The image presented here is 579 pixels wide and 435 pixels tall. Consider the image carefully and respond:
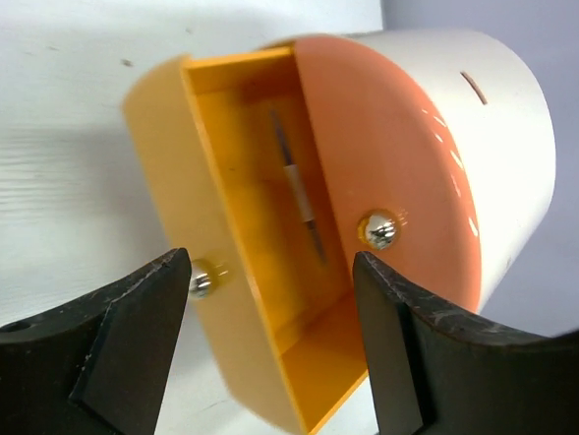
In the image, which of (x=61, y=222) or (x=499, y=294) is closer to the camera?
(x=61, y=222)

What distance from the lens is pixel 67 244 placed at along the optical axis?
11.56 inches

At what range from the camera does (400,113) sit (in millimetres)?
187

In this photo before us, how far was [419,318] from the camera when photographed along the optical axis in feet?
0.27

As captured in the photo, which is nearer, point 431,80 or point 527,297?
point 431,80

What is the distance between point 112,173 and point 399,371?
0.29 metres

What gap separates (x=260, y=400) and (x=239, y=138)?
175 mm

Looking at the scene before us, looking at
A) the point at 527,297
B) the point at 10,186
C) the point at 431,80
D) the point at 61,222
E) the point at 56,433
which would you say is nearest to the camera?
the point at 56,433

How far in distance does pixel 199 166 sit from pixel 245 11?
28.9 cm

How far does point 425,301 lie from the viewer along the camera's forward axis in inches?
3.67

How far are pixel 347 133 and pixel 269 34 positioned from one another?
0.27 metres

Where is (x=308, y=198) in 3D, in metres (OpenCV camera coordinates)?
(0.015, -0.016, 0.318)

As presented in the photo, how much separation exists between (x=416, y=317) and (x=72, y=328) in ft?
0.23

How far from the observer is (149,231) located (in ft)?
1.10

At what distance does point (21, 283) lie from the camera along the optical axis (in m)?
0.27

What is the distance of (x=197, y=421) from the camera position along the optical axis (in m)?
0.36

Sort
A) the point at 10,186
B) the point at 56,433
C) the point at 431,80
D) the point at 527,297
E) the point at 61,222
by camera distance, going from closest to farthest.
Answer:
the point at 56,433
the point at 431,80
the point at 10,186
the point at 61,222
the point at 527,297

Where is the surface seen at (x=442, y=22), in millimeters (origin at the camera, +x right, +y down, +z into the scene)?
(227, -289, 567)

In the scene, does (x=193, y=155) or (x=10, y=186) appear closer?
(x=193, y=155)

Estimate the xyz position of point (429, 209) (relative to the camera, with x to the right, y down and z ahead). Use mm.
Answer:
(70, -4, 194)

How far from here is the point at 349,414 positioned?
1.674 ft

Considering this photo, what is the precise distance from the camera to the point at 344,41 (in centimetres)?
20.0

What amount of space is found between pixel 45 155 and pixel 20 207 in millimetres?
43
